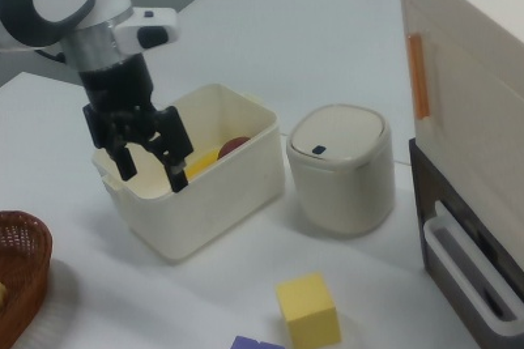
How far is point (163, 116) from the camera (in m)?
0.85
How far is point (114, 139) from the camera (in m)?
0.92
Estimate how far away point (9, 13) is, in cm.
72.4
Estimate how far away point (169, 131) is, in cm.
85.8
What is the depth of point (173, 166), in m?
0.89
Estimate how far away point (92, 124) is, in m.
0.95
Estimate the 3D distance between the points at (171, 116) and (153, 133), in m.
0.05
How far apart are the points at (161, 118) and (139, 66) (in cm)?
6.3
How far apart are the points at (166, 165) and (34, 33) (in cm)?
22.7
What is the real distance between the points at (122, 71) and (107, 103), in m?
0.04
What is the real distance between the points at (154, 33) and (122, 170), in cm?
20.6
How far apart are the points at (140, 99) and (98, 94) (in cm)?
4.6
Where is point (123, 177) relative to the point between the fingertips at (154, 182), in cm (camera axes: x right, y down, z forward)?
-4.0, -0.4, 2.2
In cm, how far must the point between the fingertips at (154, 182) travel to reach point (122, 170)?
4.7
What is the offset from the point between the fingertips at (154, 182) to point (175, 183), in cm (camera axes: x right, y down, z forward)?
2.7, -0.2, -4.4
